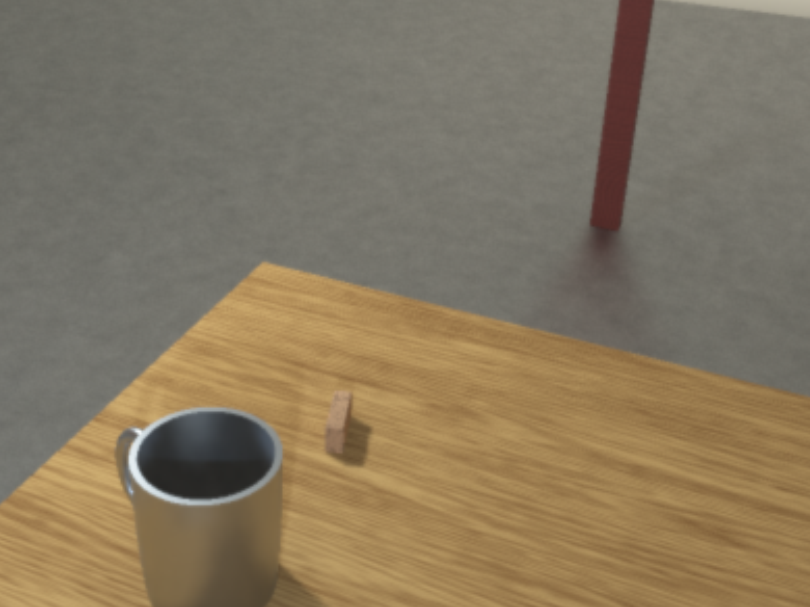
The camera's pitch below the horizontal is 31 deg.
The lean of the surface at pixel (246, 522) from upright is 1 deg.
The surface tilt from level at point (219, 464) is 88 deg.
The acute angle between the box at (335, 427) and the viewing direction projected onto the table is 4 deg.
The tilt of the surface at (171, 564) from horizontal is 88 deg.
